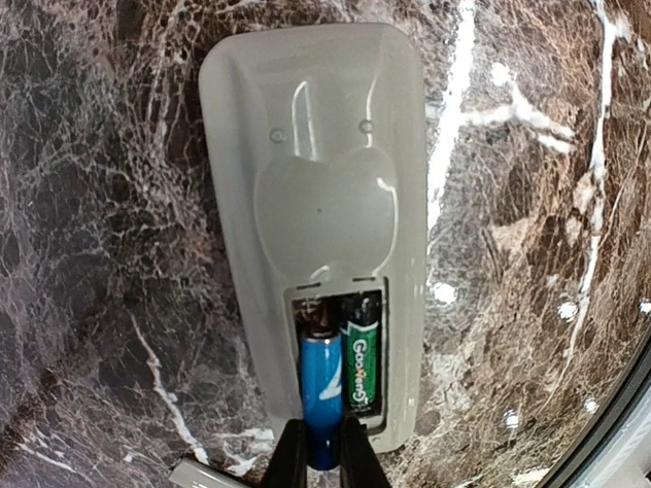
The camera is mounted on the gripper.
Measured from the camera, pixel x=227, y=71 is 6.3 cm away.
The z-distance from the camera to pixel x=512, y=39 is 8.1 cm.
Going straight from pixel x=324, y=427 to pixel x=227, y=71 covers 8.7 cm.
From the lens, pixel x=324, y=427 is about 8.4 cm away.
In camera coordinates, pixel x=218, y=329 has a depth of 10.5 cm.
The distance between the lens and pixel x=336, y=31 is 6.3 cm.
